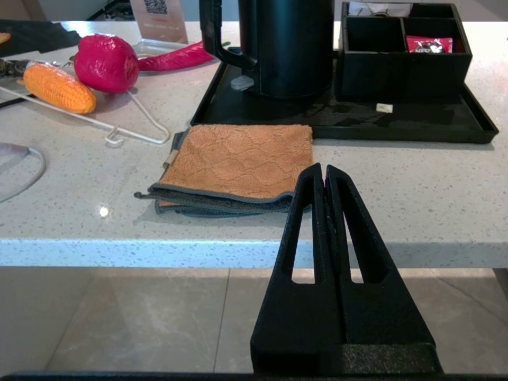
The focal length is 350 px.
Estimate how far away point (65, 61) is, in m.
0.581
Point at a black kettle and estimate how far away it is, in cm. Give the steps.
Position in the image: (283, 60)
Opposite edges: (205, 49), (332, 49)
Size in pixels = 332 - 205 = 127 px
Physical size ≈ 16.8 cm
Distance = focal length * physical size / size in pixels = 350 * 16.8 / 127 = 46.3 cm
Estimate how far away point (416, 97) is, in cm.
48.3
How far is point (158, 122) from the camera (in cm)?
43.5
